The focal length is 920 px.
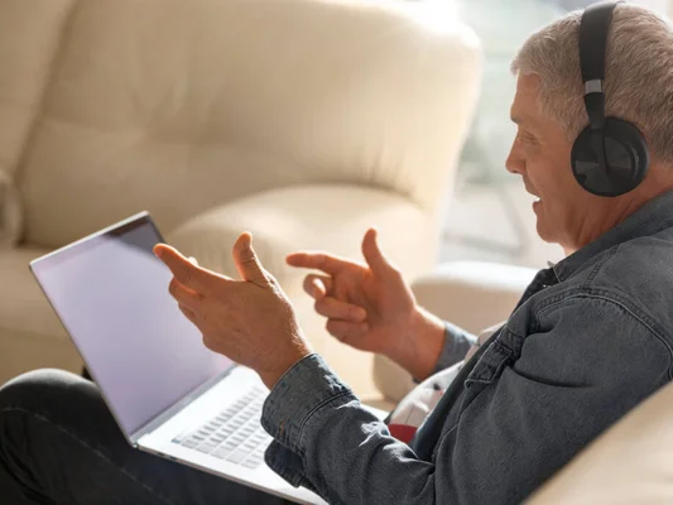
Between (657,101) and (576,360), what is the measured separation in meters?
0.27

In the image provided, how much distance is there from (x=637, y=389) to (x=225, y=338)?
1.54 ft

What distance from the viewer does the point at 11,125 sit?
7.84ft

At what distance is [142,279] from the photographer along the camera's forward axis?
1.33 metres

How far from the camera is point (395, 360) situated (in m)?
1.39

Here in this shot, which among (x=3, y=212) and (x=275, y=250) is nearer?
(x=275, y=250)

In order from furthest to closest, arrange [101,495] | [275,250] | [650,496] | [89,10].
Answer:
[89,10]
[275,250]
[101,495]
[650,496]

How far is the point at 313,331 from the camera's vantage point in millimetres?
1793

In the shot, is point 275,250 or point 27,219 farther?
point 27,219

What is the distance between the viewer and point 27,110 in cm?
241

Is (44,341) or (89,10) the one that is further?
(89,10)

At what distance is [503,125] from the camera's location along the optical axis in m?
2.81

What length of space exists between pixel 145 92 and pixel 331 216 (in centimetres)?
69

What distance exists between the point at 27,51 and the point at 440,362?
1563 millimetres

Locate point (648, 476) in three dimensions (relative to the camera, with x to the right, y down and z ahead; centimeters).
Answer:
(23, 17, 68)

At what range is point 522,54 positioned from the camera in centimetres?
97

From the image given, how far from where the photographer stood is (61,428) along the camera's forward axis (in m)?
1.23

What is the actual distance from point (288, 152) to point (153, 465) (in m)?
1.07

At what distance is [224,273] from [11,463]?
532 mm

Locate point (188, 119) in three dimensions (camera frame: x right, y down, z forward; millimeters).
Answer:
(-358, -323, 2245)

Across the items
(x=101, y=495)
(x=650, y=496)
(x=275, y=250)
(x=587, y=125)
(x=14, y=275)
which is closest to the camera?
(x=650, y=496)

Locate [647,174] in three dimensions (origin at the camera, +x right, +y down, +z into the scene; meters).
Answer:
(0.31, -0.08, 0.91)

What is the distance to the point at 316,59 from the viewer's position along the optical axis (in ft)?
7.06
